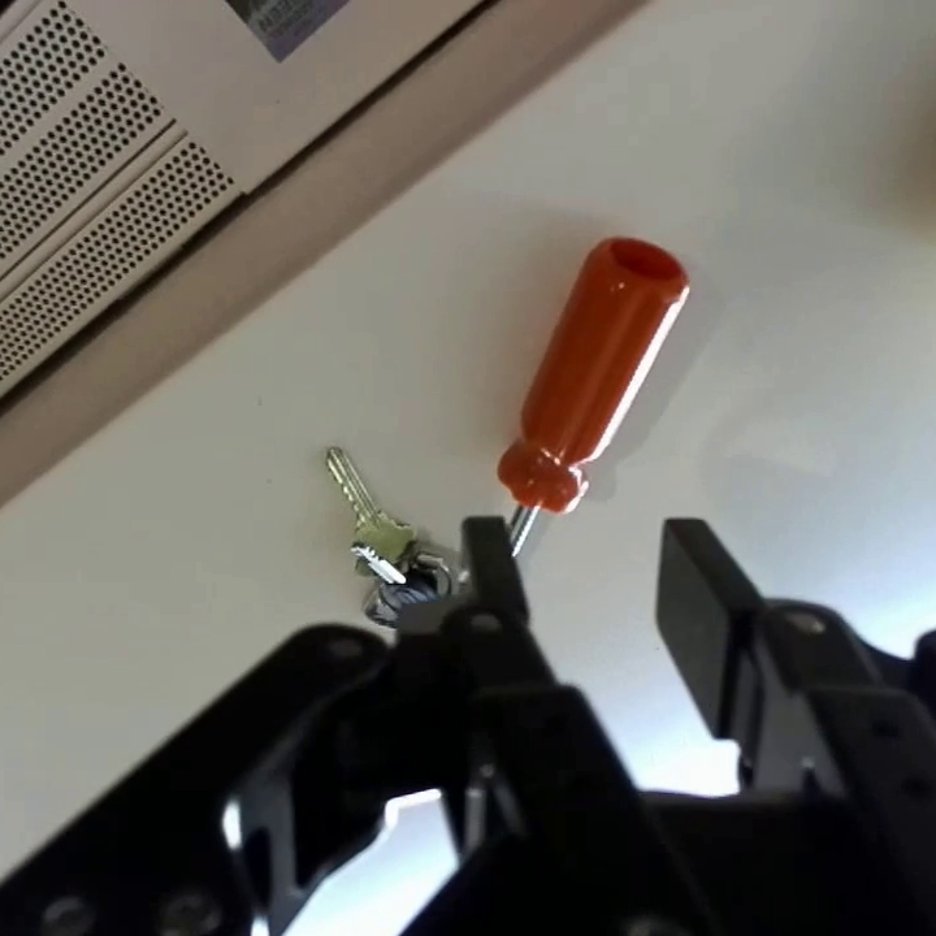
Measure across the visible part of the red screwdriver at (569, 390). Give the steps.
Physical size: about 3.0 cm
Endpoints: (534, 373), (622, 417)
Size in pixels = sqrt((622 - 534)^2 + (417 - 373)^2) = 98 px
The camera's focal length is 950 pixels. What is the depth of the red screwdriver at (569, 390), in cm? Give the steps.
Distance from the camera = focal length * physical size / size in pixels = 950 * 3.0 / 98 = 29.1 cm
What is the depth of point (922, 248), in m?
0.29
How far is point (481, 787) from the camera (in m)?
0.10
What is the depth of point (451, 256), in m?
0.28
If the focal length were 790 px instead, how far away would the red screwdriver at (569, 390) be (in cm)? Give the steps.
Distance from the camera = focal length * physical size / size in pixels = 790 * 3.0 / 98 = 24.2 cm
